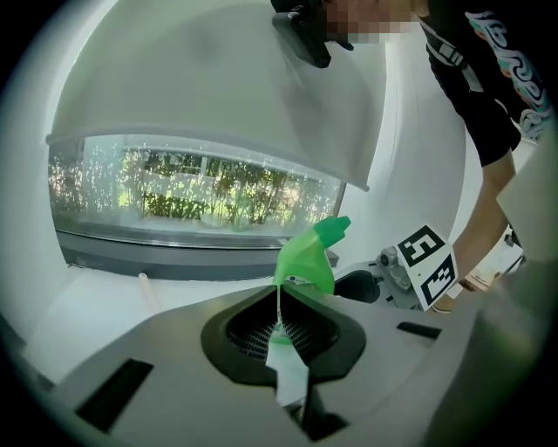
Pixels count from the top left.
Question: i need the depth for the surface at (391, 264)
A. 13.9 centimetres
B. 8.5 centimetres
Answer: A

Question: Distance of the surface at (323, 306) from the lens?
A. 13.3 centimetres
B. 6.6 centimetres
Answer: B

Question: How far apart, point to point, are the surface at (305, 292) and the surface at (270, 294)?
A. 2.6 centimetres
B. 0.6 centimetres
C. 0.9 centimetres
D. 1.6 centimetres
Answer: A

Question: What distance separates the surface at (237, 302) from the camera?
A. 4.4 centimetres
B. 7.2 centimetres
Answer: B

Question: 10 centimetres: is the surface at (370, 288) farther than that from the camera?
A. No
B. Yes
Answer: B

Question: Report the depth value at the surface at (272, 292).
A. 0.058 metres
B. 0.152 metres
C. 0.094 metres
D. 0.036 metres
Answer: C

